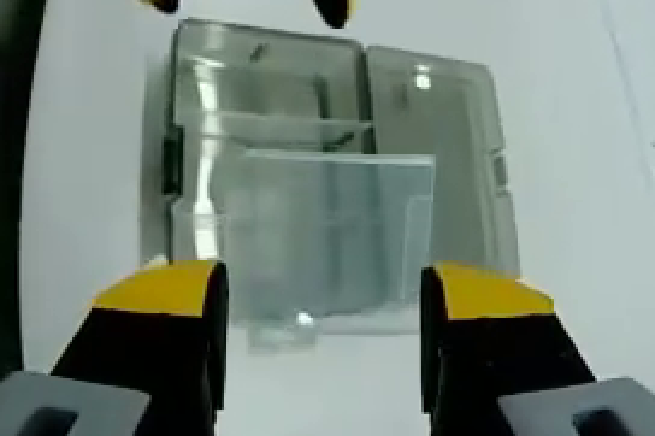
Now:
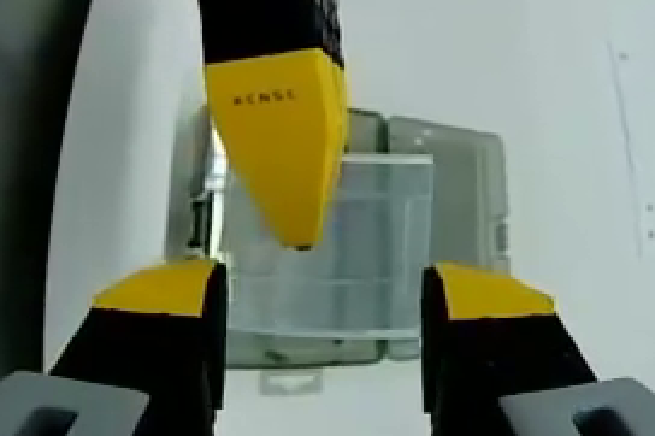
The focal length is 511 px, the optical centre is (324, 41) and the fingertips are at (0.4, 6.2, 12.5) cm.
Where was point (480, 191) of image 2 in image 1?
[473, 124]
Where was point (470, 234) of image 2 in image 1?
[467, 171]
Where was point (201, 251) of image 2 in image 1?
[175, 198]
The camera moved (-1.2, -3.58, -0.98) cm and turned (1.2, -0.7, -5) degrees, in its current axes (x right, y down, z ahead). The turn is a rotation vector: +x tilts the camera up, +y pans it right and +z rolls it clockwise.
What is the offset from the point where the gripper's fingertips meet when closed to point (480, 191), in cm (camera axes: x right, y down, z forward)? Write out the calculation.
Same point in image 1: (473, 124)
Lens distortion: too large to triangulate
Depth ≈ 36.2 cm
Right of the camera ≈ 11.8 cm
Down from the camera ≈ 11.4 cm
Offset = (right, down, depth) - fingertips = (11.8, 11.4, 36.2) - (0.4, 6.2, 12.5) = (11.4, 5.2, 23.7) cm
Between the fingers? no
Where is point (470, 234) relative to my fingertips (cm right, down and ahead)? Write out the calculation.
Same point in image 1: (467, 171)
Lens distortion: too large to triangulate
Depth ≈ 34.6 cm
Right of the camera ≈ 10.8 cm
Down from the camera ≈ 14.3 cm
Offset = (right, down, depth) - fingertips = (10.8, 14.3, 34.6) - (0.4, 6.2, 12.5) = (10.4, 8.1, 22.1) cm
Between the fingers? no
